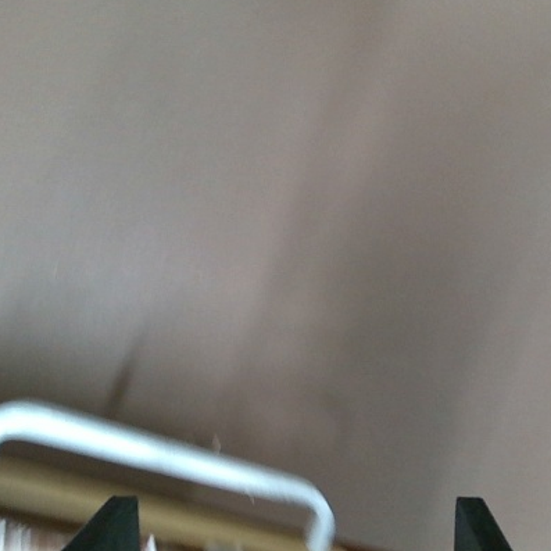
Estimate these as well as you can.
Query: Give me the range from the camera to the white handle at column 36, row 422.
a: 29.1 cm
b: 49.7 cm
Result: a
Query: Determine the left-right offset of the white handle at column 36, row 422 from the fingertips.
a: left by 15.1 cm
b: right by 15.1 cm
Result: a
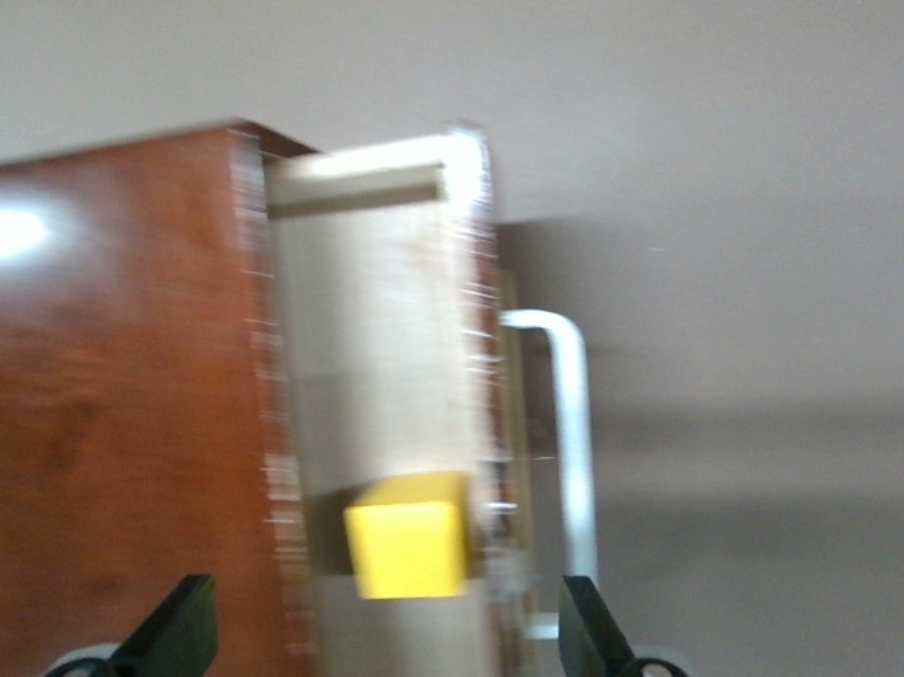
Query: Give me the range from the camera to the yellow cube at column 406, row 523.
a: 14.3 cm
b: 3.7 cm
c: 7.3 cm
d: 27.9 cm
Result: d
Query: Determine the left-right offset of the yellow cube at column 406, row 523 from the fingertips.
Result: Right by 0.1 cm.
